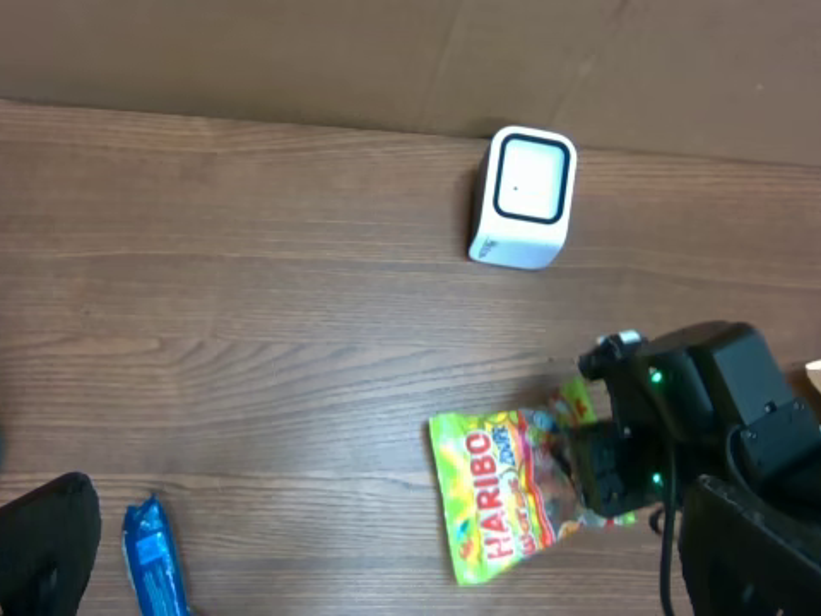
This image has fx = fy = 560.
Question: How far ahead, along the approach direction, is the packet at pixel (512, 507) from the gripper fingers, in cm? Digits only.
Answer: 30.3

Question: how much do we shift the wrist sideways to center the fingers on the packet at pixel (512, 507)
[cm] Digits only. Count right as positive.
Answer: 11.5

